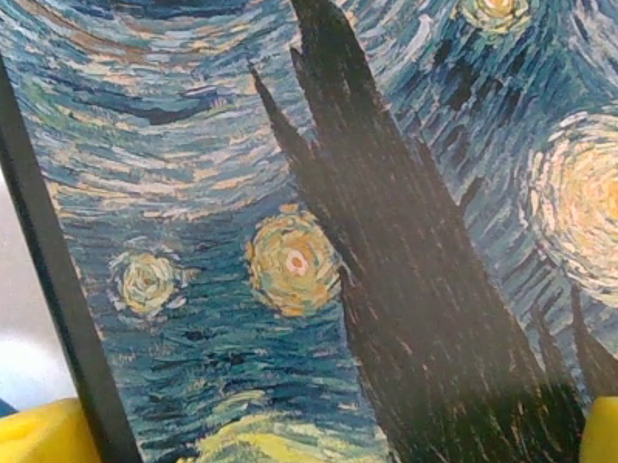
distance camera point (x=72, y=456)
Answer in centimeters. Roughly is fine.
Depth: 9cm.
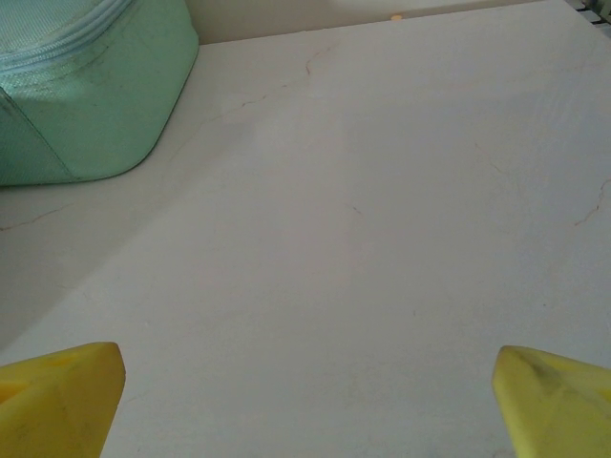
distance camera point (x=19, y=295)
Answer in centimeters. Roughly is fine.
Depth: 20cm.
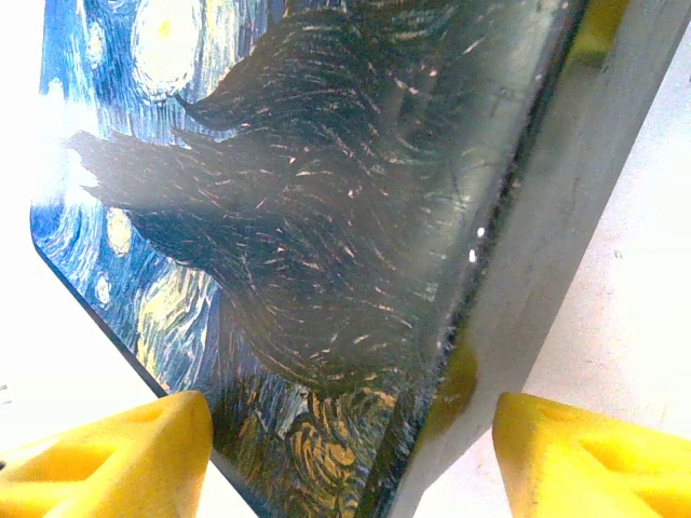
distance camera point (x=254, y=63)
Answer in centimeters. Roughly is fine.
Depth: 8cm.
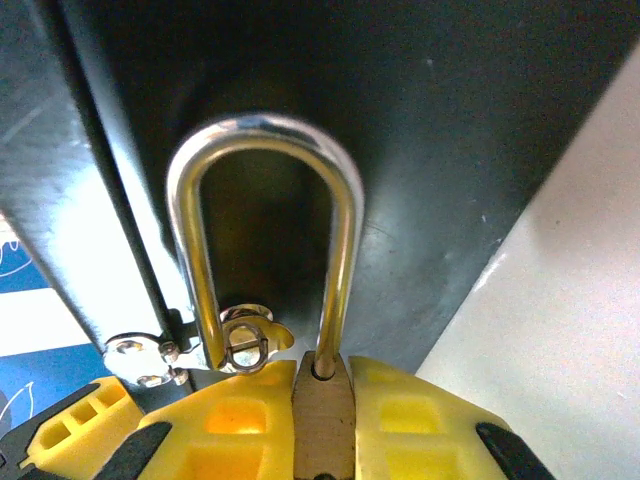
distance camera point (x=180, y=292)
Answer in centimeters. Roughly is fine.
Depth: 8cm.
